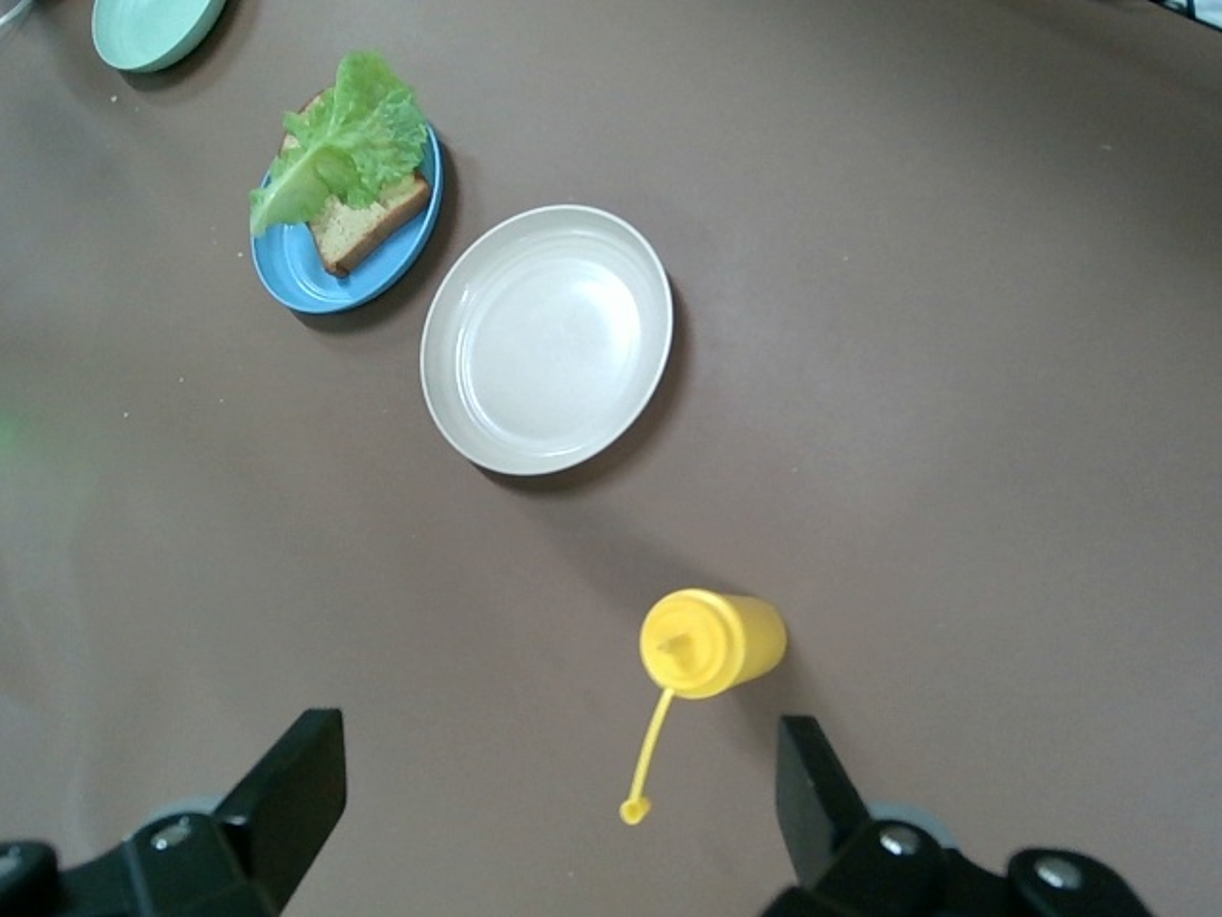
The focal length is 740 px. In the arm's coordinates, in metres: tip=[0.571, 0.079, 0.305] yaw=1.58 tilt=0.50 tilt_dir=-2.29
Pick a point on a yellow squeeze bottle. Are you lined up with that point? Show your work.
Yellow squeeze bottle: pixel (707, 640)
Where the gripper would land: (738, 673)
Offset right in the picture: about -0.009 m
Offset up in the picture: about 0.014 m
Picture right, in the arm's axes = (cos(yaw), sin(yaw)) = (cos(1.58), sin(1.58)) = (-0.009, 1.000)
Picture up, in the arm's axes = (-sin(yaw), cos(yaw)) = (-1.000, -0.009)
Move = offset right * picture right + offset up * picture up = -0.009 * (-0.009, 1.000) + 0.014 * (-1.000, -0.009) = (-0.014, -0.009) m
New position = tip + move = (0.571, 0.079) + (-0.014, -0.009) = (0.557, 0.070) m
Length of the move = sqrt((-0.014)^2 + (-0.009)^2) = 0.017 m
Lined up (within 0.02 m)? 0.017 < 0.02, so yes
